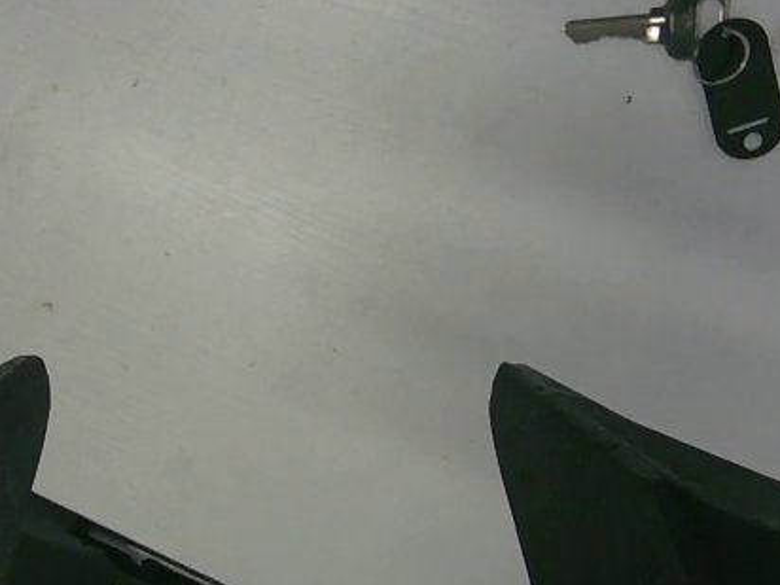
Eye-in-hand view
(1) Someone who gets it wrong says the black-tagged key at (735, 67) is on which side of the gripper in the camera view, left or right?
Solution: left
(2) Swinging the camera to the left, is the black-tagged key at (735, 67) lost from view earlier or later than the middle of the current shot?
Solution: earlier
